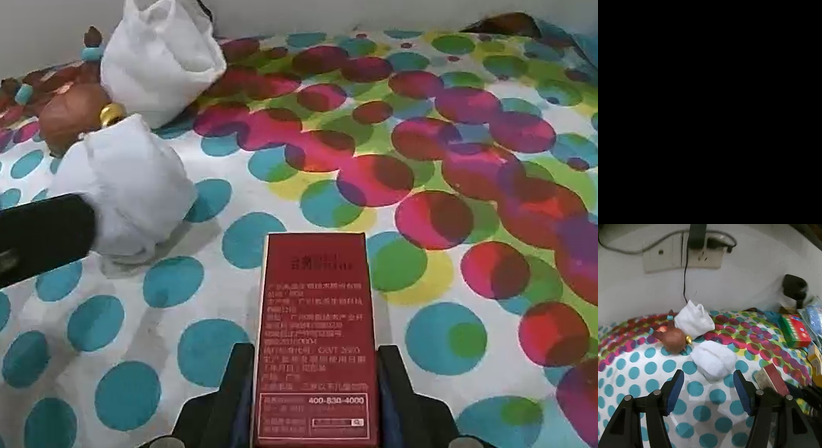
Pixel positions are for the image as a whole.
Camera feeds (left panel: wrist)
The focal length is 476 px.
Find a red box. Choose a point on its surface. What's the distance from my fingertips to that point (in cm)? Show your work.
Where the fingertips would meet: at (318, 369), depth ≈ 12.9 cm
Red box: at (313, 332), depth ≈ 10.5 cm
Forward = object depth − fingertip depth = 10.5 − 12.9 = -2.4 cm
Right of the fingertips ≈ -0.1 cm
Down from the fingertips ≈ -1.5 cm
Distance = √(forward² + right² + down²) = √((-2.4)² + (-0.1)² + (-1.5)²) = 2.8 cm
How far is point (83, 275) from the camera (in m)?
0.18
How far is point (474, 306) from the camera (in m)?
0.14
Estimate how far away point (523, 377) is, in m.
0.12
